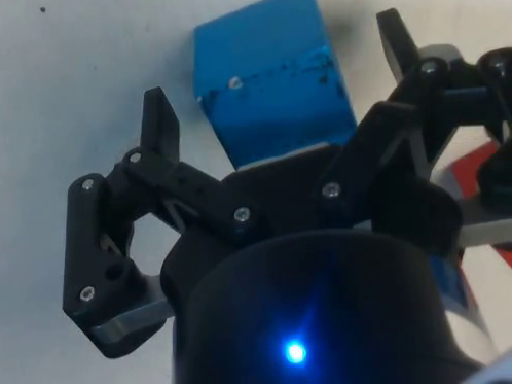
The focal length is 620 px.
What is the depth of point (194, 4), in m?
0.257
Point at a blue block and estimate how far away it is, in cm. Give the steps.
Location: (270, 93)
Edges: (201, 103), (334, 59)
Size in pixels = √((334 - 201)² + (103 - 59)²) = 140 px
Actual size ≈ 4.9 cm
Distance from the camera = focal length × actual size / size in pixels = 620 × 4.9 / 140 = 21.7 cm
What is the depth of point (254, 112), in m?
0.230
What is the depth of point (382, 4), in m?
0.256
